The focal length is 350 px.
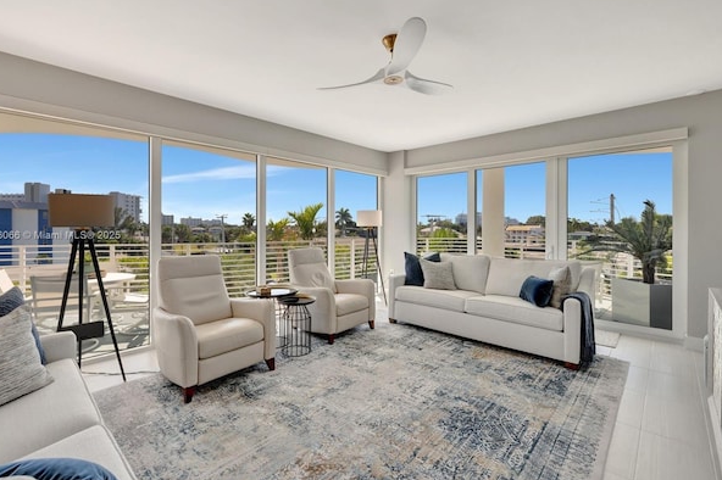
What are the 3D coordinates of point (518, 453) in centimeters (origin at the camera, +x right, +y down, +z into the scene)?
(89, 121, 203)

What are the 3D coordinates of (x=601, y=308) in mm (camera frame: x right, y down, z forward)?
(2981, 853, 4458)

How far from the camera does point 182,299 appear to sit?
3.00 m

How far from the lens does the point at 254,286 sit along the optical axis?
167 inches

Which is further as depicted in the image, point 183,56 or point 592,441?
point 183,56

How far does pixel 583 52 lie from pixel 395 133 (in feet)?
8.70

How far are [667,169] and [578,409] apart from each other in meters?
3.11

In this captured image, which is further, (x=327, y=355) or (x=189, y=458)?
(x=327, y=355)

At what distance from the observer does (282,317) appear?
4322 millimetres

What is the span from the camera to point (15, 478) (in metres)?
0.71

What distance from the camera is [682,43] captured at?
8.54 ft

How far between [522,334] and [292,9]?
11.0 feet

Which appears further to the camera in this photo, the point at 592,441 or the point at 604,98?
the point at 604,98

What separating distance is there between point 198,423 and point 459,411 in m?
1.74

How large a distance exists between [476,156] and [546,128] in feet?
3.30

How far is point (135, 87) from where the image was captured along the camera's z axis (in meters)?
3.42

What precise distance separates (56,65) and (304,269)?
2.96 metres

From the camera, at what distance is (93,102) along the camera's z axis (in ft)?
10.4

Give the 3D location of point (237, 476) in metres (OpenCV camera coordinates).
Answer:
(-0.63, 1.21, 1.81)

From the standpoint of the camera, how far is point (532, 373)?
10.2 ft

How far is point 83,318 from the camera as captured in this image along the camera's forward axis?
332cm

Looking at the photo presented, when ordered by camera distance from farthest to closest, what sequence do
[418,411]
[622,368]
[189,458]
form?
1. [622,368]
2. [418,411]
3. [189,458]

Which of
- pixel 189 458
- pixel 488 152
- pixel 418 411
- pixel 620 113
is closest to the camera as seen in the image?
pixel 189 458
